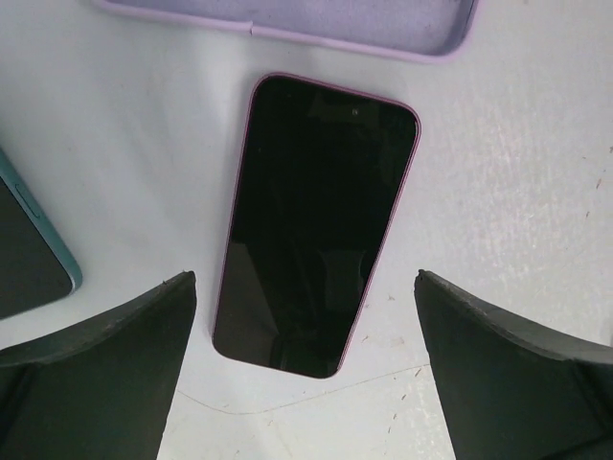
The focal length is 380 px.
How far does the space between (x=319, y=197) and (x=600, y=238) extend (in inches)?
5.33

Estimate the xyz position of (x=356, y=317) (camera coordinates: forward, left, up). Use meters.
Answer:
(0.192, -0.024, -0.043)

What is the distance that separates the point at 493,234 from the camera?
177 millimetres

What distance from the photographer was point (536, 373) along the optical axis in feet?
0.23

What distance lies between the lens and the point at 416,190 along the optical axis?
0.558ft

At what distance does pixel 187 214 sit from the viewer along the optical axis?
0.18 metres

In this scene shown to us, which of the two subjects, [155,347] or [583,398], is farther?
[155,347]

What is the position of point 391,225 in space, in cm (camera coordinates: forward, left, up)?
(17.7, -3.8, 0.3)

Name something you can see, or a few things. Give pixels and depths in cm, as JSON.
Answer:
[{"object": "teal-edged phone", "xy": [29, 249], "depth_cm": 18.1}, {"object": "lilac case", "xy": [287, 19], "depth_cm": 14.5}]

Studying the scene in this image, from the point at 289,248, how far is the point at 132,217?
7.8cm

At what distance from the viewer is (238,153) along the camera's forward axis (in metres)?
0.17

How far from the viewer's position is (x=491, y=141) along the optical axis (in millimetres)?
161

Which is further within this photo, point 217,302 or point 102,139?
point 217,302

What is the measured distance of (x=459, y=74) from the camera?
15.1 centimetres

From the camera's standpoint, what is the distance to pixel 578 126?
157 millimetres

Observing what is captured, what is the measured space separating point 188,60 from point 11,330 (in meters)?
0.18

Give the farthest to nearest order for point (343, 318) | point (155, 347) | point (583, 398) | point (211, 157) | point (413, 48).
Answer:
point (343, 318)
point (211, 157)
point (413, 48)
point (155, 347)
point (583, 398)

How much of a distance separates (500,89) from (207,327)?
18.1 cm
